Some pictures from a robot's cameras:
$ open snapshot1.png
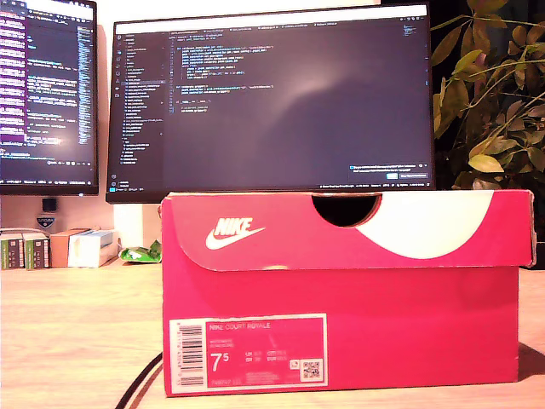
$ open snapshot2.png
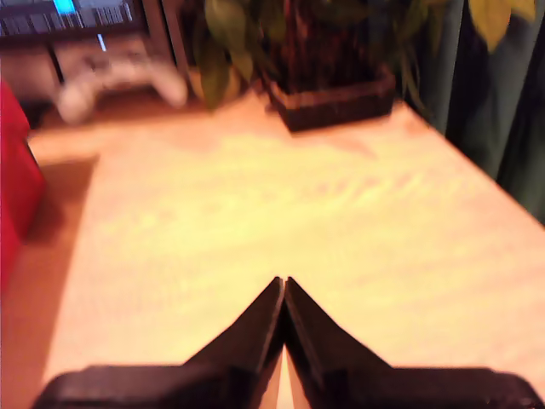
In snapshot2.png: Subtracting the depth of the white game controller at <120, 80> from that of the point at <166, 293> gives -22.9 cm.
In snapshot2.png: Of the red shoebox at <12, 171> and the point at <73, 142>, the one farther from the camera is the point at <73, 142>.
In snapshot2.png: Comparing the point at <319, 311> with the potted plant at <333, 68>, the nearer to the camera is the point at <319, 311>.
